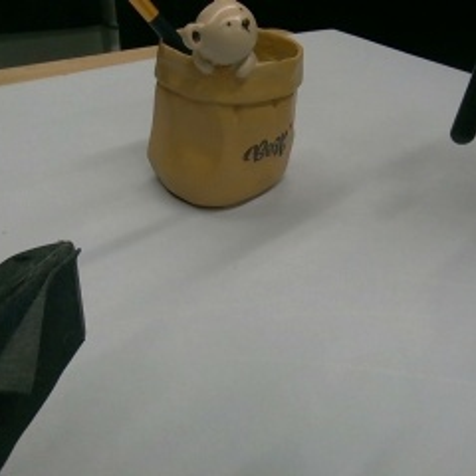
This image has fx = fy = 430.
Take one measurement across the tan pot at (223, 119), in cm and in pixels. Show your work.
Real size ≈ 7.5 cm
Edge pixels: (153, 111), (292, 122)
Apparent size = √((292 - 153)² + (122 - 111)²) = 139 px
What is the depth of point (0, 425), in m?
0.06
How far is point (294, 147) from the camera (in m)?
0.31
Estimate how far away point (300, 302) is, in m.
0.19
